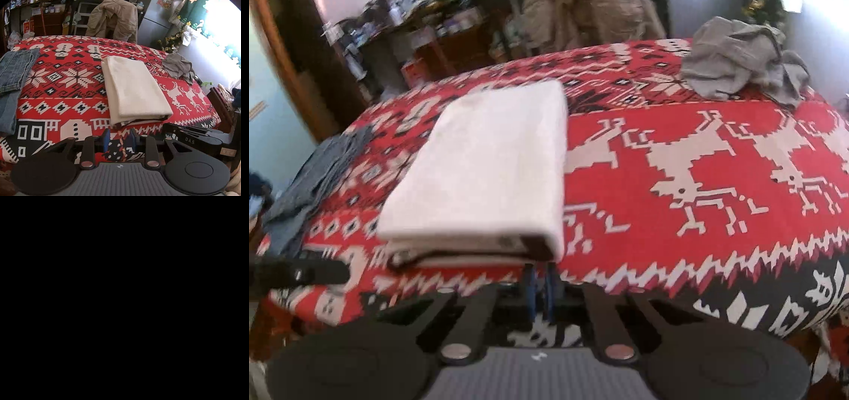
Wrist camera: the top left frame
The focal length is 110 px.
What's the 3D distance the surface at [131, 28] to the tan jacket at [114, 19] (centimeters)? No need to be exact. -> It comes to 21 centimeters.
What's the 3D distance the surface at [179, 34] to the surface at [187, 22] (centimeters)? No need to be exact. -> It comes to 27 centimeters.
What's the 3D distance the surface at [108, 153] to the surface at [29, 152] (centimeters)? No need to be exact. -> It comes to 15 centimeters.
